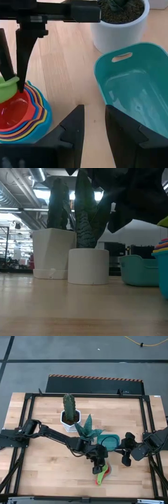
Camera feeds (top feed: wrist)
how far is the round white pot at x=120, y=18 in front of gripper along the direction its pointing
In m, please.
0.158 meters.

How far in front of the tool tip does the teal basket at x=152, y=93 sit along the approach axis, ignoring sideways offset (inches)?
4.9 inches.

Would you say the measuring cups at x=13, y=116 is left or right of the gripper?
Left.

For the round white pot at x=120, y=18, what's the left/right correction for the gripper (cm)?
Right 5.0 centimeters.

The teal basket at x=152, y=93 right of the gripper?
Yep.

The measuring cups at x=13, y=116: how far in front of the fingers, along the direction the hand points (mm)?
83 millimeters.

